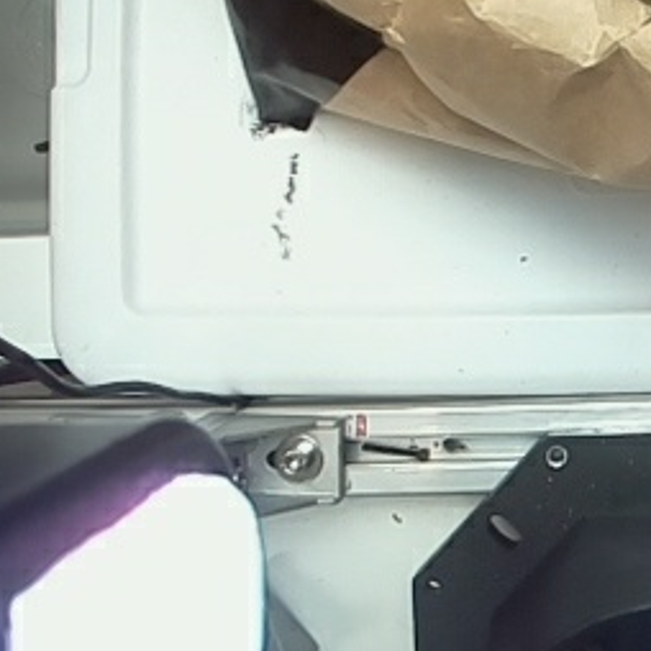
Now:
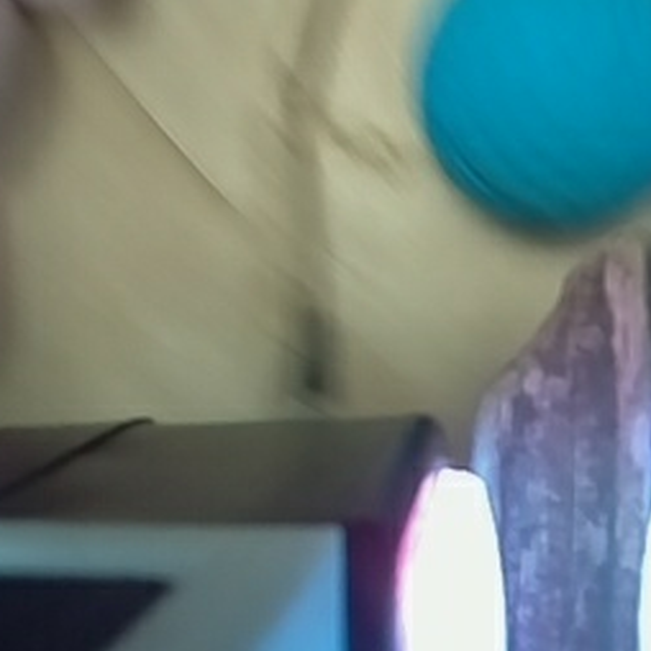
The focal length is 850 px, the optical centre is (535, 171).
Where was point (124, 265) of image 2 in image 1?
out of view
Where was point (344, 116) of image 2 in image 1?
out of view
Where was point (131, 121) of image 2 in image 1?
out of view
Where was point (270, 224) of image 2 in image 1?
out of view
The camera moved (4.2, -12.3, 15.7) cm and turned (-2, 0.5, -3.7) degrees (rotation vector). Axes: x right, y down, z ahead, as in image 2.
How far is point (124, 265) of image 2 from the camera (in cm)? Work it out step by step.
In image 1: out of view, so can't triangulate
Depth by eye ~ 13.9 cm
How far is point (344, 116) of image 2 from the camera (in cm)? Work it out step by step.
In image 1: out of view, so can't triangulate
Depth by eye ~ 14.0 cm
